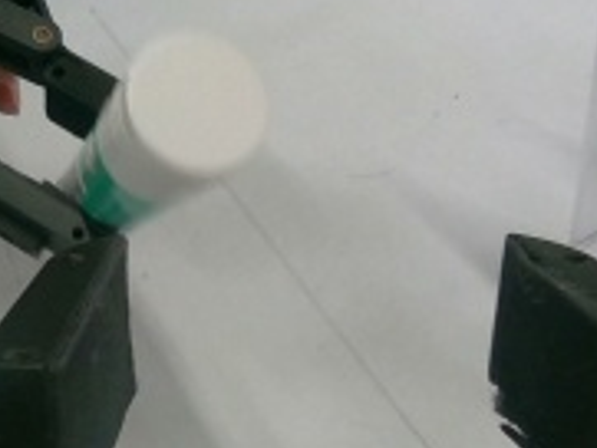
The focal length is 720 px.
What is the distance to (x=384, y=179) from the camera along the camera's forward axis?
0.933ft

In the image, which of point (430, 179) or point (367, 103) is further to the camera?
point (367, 103)

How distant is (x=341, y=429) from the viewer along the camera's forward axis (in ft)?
0.697

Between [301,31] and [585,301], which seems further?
[301,31]

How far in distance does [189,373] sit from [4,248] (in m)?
0.111

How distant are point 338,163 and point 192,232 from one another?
6.6 cm

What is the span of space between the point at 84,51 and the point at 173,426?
0.248 meters

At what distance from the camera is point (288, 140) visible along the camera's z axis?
312mm

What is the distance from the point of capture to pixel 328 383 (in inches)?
8.83

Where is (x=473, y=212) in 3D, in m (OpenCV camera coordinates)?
(0.063, -0.004, 0.264)

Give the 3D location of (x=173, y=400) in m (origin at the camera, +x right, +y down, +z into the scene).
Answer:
(-0.041, 0.058, 0.229)

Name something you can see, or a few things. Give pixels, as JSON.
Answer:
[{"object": "tube", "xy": [173, 126]}]

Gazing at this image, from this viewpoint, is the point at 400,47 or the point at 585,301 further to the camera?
the point at 400,47

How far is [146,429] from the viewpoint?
223 mm

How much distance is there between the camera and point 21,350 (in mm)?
69

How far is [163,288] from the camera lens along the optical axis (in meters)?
0.263

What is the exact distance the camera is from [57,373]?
0.222 ft
